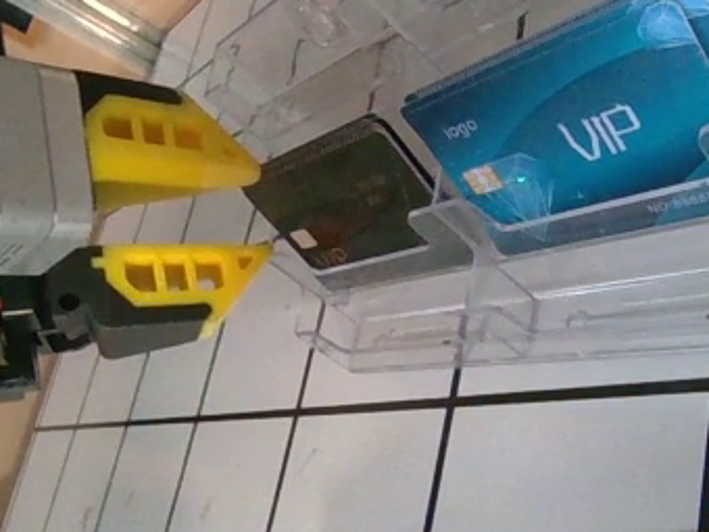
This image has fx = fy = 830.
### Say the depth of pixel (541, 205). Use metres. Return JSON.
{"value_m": 0.235}

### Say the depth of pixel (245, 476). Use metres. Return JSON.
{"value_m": 0.379}

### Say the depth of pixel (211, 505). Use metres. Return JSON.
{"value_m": 0.393}

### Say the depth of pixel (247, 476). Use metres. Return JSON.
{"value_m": 0.377}

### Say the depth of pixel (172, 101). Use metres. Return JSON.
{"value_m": 0.275}

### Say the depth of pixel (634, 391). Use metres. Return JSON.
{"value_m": 0.229}

